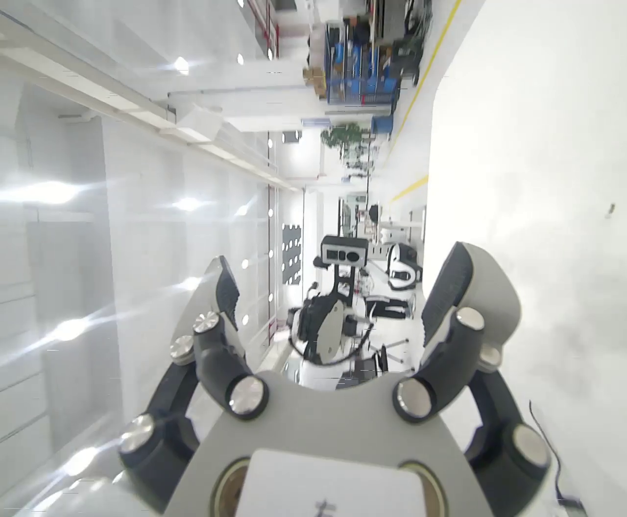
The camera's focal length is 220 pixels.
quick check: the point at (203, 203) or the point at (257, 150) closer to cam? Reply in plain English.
the point at (203, 203)
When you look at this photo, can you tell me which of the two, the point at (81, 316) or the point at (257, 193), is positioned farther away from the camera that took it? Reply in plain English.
The point at (257, 193) lies farther out.
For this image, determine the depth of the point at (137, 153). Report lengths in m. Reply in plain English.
Roughly 4.39m.
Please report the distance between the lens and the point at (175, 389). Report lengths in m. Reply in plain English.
Close to 0.06m.
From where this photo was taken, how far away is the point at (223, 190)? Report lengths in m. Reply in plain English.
6.23m from the camera.
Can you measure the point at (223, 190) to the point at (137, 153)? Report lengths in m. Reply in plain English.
It comes to 2.02m.
